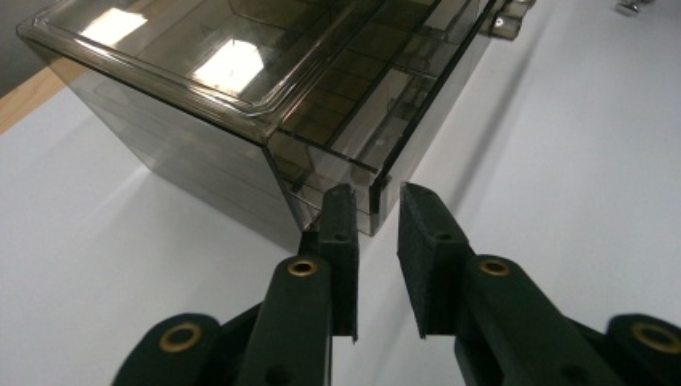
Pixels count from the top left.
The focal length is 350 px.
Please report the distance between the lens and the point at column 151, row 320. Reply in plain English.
The depth at the point at column 151, row 320 is 7.0 inches.
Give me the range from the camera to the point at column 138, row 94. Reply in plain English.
From the viewpoint of this photo, the point at column 138, row 94 is 4.6 inches away.
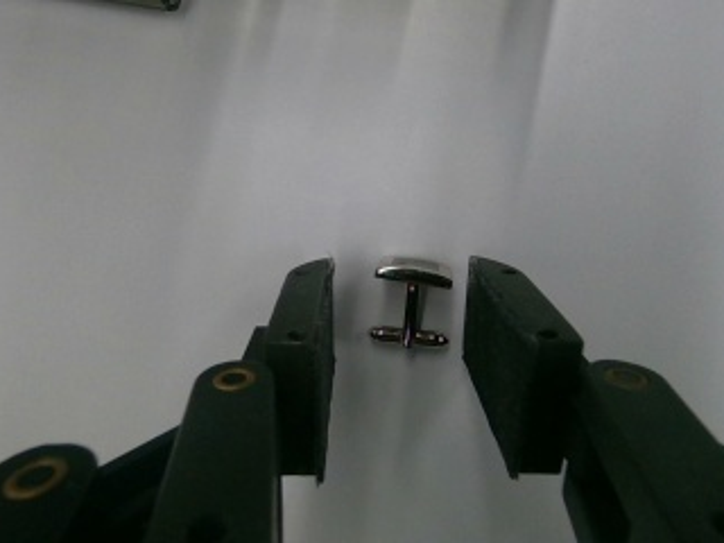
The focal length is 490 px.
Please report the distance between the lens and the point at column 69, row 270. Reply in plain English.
The depth at the point at column 69, row 270 is 5.0 inches.
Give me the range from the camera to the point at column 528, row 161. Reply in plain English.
From the viewpoint of this photo, the point at column 528, row 161 is 4.6 inches away.
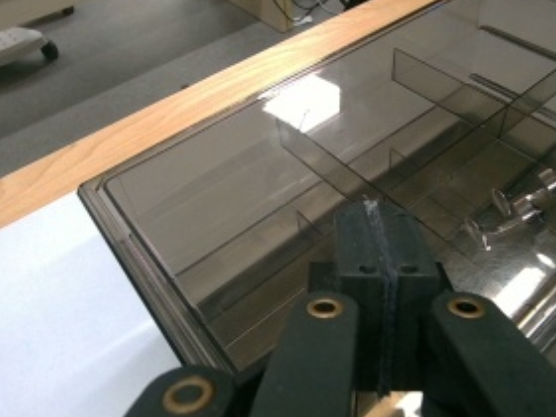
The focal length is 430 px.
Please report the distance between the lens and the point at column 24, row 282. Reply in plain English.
The depth at the point at column 24, row 282 is 10.1 inches.
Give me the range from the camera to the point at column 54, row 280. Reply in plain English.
From the viewpoint of this photo, the point at column 54, row 280 is 10.0 inches away.
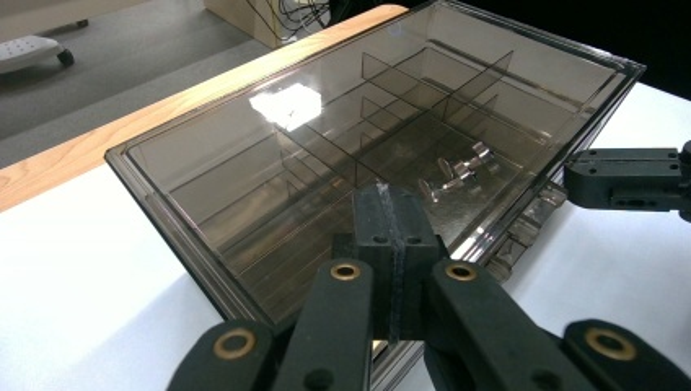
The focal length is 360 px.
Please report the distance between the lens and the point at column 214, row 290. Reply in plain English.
The depth at the point at column 214, row 290 is 3.4 inches.
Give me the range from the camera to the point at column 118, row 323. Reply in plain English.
From the viewpoint of this photo, the point at column 118, row 323 is 7.8 inches away.
